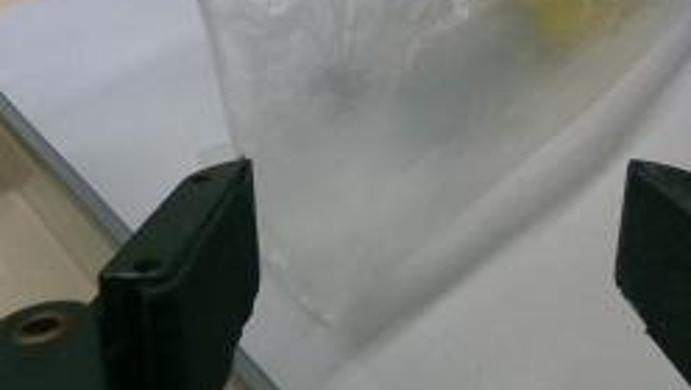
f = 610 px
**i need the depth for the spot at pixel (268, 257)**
I'd estimate 25.4 cm.

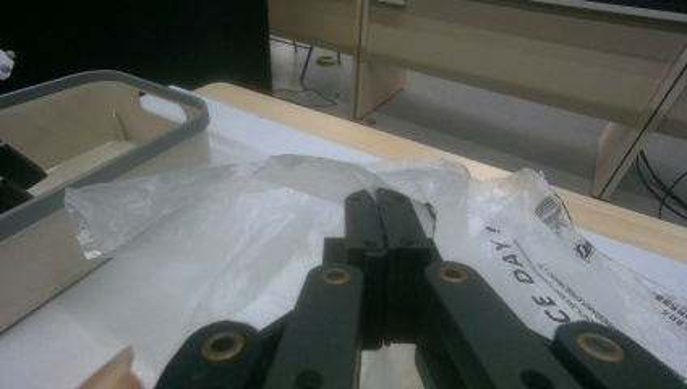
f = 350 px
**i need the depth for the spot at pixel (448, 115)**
I'd estimate 207.1 cm.

